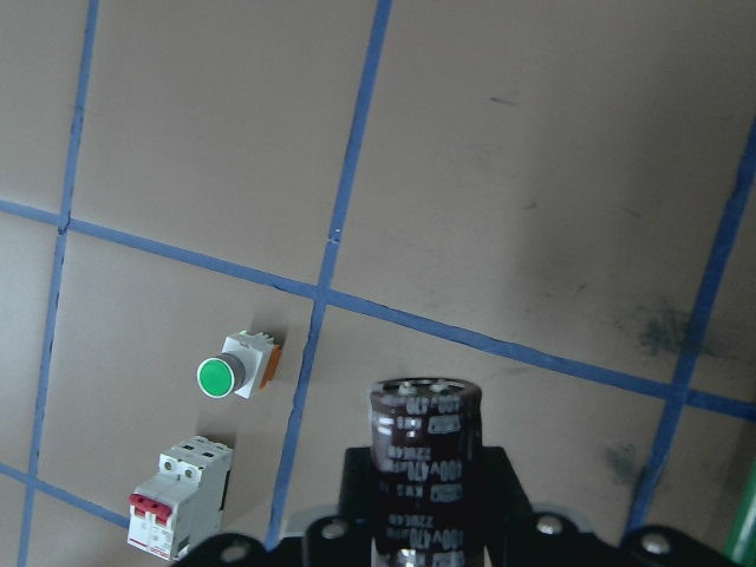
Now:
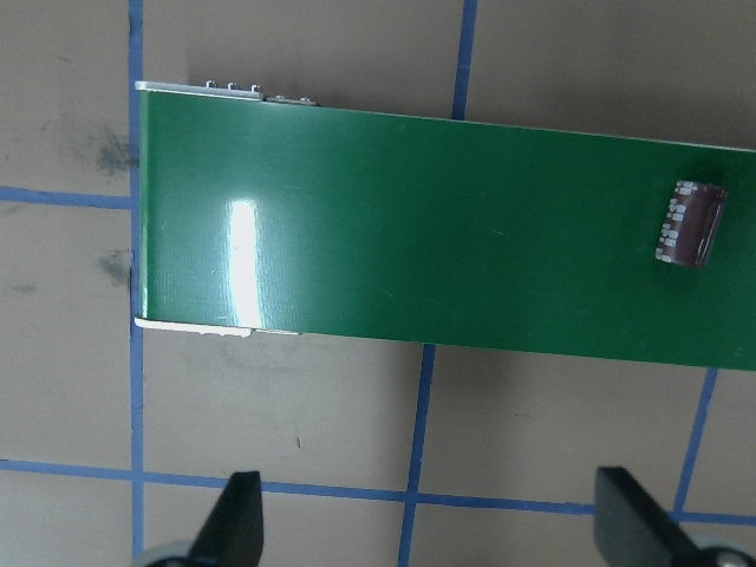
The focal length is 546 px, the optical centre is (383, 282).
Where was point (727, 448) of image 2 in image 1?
out of view
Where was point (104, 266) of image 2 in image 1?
[609, 458]
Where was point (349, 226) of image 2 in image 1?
out of view
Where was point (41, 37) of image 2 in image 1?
[612, 185]
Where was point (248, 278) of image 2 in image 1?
out of view
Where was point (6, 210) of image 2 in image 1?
[507, 369]
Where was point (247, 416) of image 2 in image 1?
out of view
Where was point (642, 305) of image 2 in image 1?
out of view
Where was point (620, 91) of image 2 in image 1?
out of view
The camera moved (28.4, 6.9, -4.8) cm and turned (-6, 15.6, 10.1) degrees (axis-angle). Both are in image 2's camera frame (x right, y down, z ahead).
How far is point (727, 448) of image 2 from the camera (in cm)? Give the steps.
Match in image 1: out of view, so can't triangulate
Depth by eye ~ 47.9 cm
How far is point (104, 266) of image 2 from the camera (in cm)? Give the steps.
Match in image 1: (609, 458)
Lens distortion: small
Corrected for the turn = (609, 458) rotated by (6, -15.6, -10.1) degrees = (466, 361)
Shift in x = 466 - 104 = 362 px
Pixels from centre = 466 - 383 = 83 px
Depth = (focal length * move right - pixels from centre * move ahead) / shift = (546 * 28.4 - 83 * (-4.8)) / 362 = (15506.4 - (-398.4)) / 362 = 15904.8 / 362 = 43.9 cm
